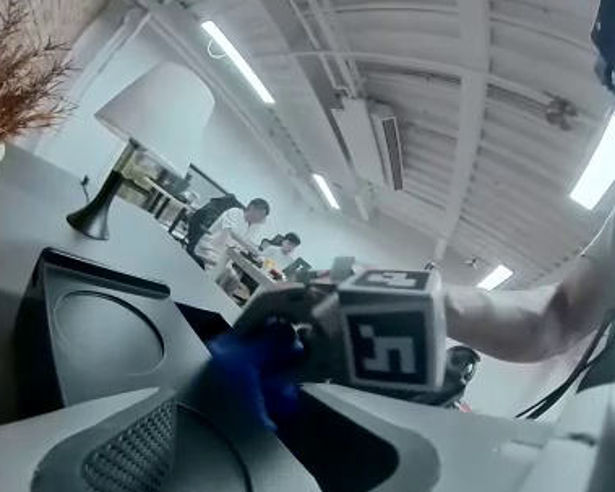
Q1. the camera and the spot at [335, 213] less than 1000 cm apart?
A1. yes

